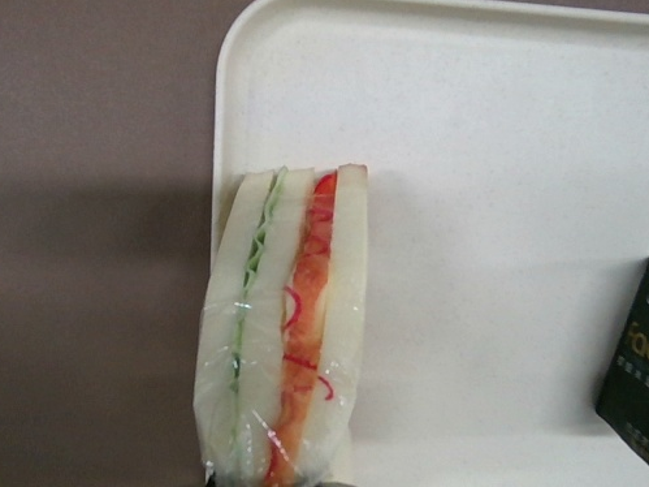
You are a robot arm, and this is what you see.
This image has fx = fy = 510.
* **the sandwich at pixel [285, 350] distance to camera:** 137 millimetres
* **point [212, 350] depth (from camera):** 142 millimetres
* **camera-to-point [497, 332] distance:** 216 millimetres
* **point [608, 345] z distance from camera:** 217 millimetres
